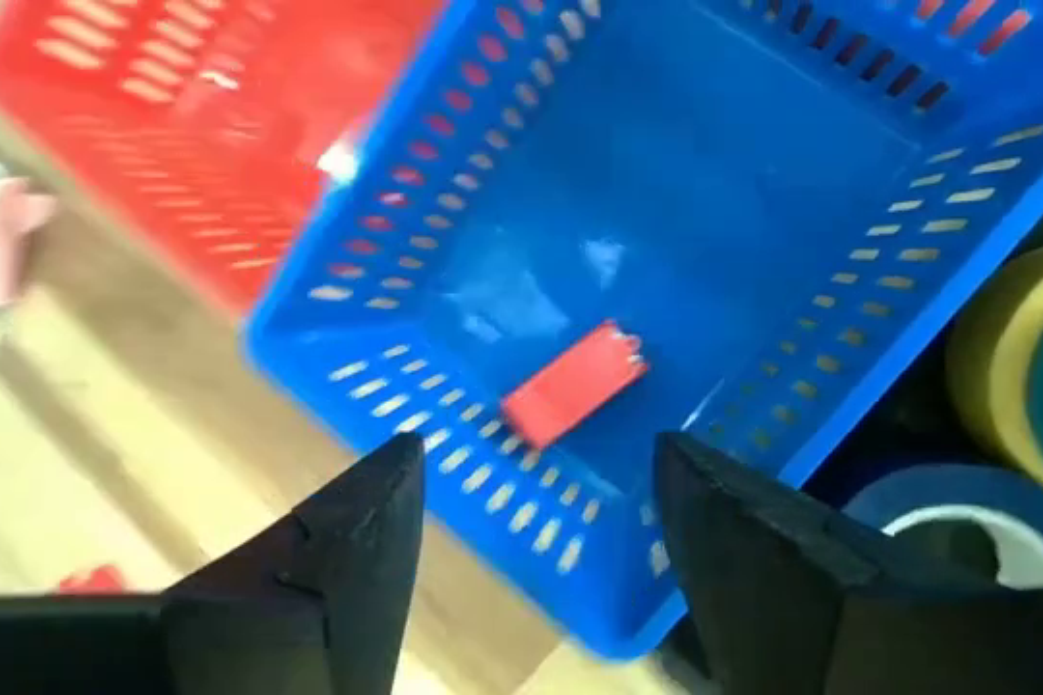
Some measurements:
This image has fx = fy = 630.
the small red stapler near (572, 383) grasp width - 16 mm
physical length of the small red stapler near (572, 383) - 40 mm
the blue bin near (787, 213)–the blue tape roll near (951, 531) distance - 85 mm
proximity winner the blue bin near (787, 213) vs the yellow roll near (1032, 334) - the yellow roll
